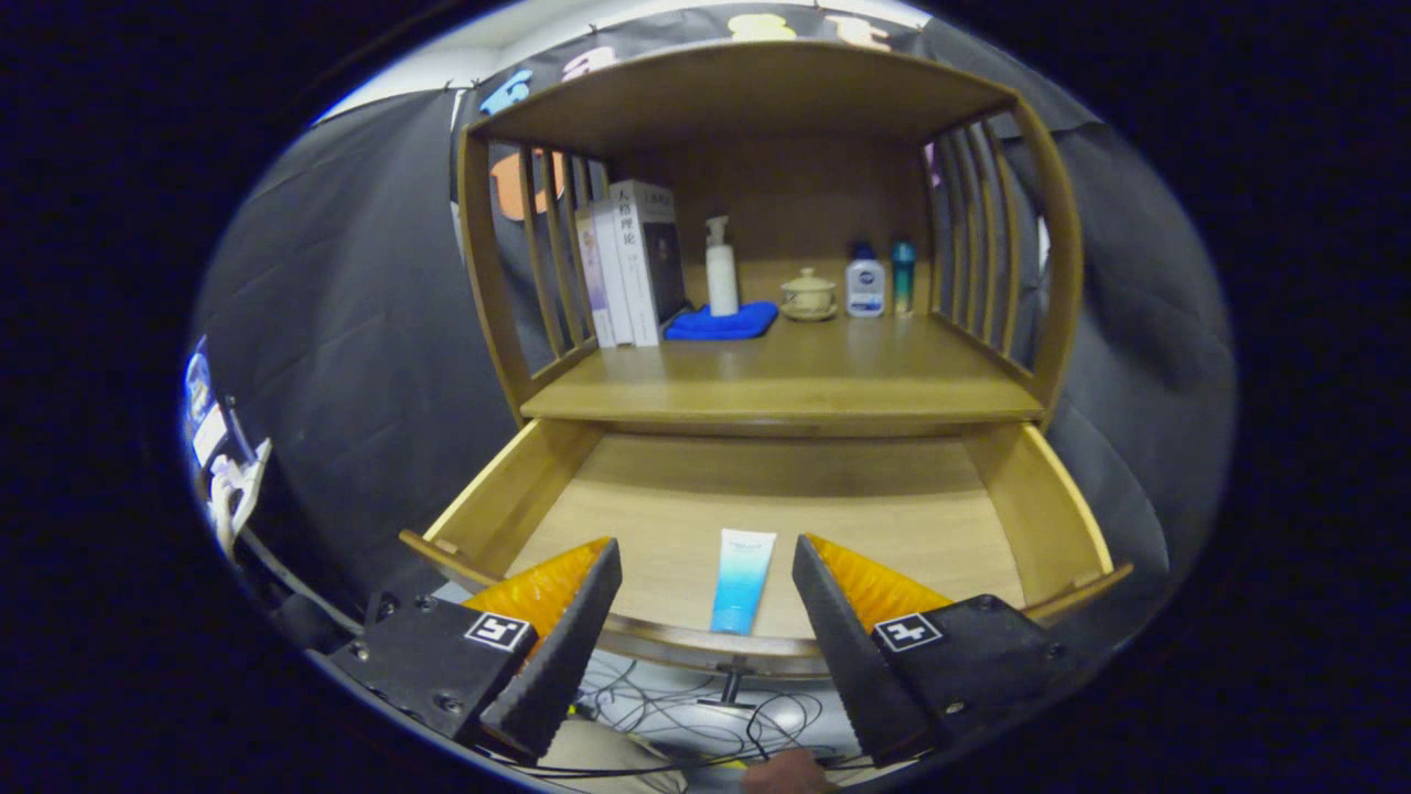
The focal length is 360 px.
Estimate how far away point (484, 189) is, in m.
0.228
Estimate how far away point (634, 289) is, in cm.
43.9
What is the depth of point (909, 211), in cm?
41.9
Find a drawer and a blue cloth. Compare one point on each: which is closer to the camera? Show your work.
Drawer: at (957, 505), depth ≈ 28.1 cm
Blue cloth: at (692, 326), depth ≈ 47.8 cm
Compare the depths: 28.1 < 47.8
Closer to the camera: drawer
